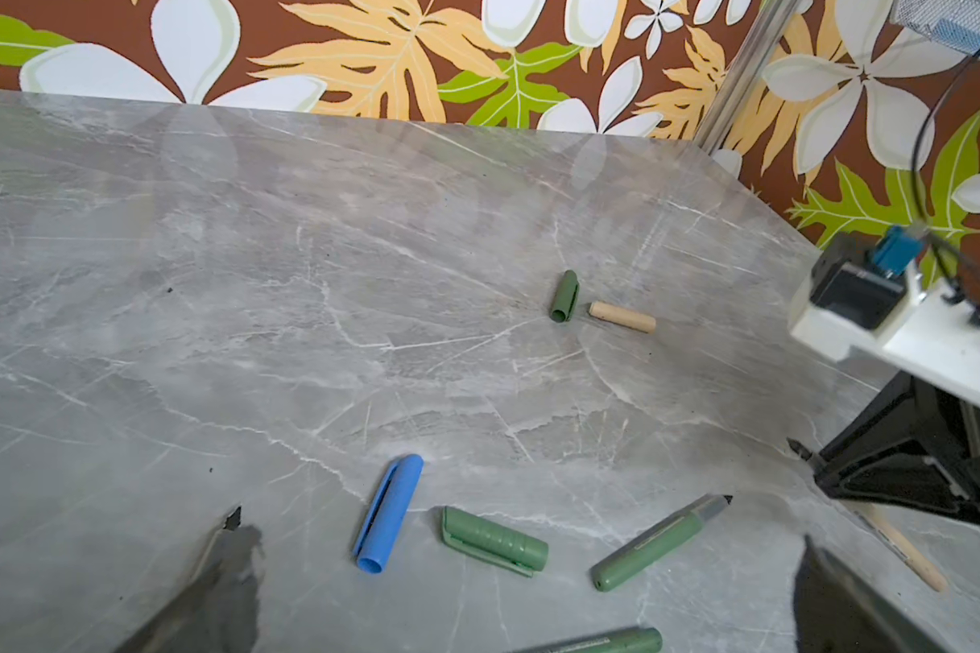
Input: From the camera's view, which side of the gripper is the blue cap at <389, 510> on, right or left?
Output: left
Input: From the wrist camera's view, which side of the blue cap at <389, 510> faces away from the gripper: left or right?
Output: left
Input: If the true camera distance of the tan cap at <622, 317> were mistakenly recorded as the distance of the blue cap at <389, 510>, would the recorded value for the blue cap at <389, 510> be too high or too low?
Output: too high
Input: Cropping slivers off the image's lower edge, which object is lost sooner, the blue cap at <389, 510> or the tan cap at <622, 317>?
Output: the blue cap
